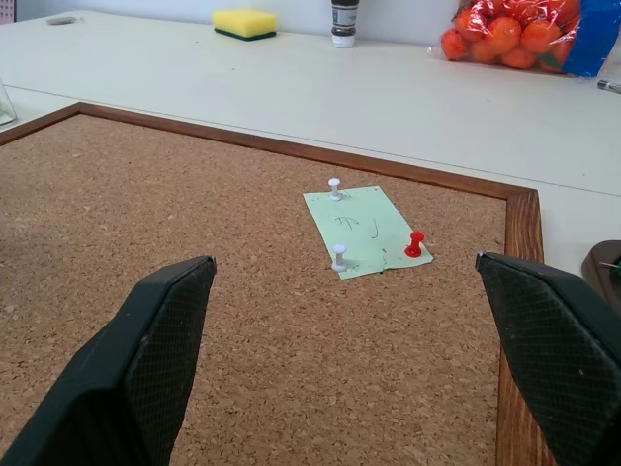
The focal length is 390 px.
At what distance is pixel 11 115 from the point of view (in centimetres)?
35.1

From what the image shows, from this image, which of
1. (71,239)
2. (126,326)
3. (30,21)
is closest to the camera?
(126,326)

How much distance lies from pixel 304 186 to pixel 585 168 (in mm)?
223

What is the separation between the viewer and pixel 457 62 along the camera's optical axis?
53.7 cm

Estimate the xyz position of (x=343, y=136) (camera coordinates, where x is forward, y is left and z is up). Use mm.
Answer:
(337, -29, 83)

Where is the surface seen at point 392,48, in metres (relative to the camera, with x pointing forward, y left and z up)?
(0.586, -0.123, 0.277)

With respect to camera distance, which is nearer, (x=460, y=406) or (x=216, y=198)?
(x=460, y=406)

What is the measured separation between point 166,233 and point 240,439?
12.1cm

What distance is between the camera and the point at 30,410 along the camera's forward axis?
13.2cm

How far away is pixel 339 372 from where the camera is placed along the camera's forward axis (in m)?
0.144

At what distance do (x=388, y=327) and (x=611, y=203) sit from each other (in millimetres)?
206

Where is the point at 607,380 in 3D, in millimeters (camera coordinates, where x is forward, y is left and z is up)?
(59, -45, -23)

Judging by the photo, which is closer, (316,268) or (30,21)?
(316,268)

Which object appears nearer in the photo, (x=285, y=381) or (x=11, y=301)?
(x=285, y=381)

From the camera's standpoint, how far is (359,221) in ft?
0.716

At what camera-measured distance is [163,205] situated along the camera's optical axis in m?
0.230

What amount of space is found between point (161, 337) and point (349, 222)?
0.521 feet

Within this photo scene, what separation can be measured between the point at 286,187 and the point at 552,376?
7.66 inches

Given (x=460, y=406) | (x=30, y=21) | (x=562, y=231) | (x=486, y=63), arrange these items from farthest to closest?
(x=30, y=21) > (x=486, y=63) > (x=562, y=231) > (x=460, y=406)

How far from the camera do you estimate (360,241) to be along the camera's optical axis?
0.203 meters

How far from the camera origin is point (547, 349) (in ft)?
0.240

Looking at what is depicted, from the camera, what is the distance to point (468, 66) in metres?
0.519

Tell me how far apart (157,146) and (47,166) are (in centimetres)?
7.4
